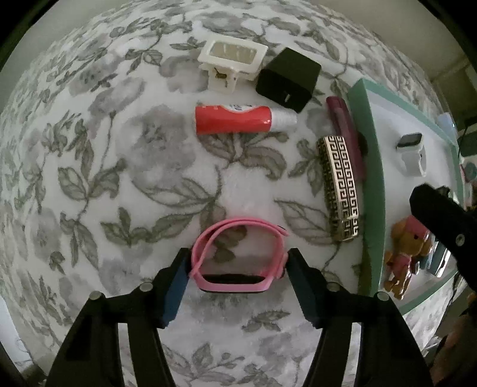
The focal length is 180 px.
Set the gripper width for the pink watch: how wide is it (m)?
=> Close to 0.062 m.
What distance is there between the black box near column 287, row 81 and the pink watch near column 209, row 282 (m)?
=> Approximately 0.148 m.
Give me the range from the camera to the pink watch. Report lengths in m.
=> About 0.103 m from the camera.
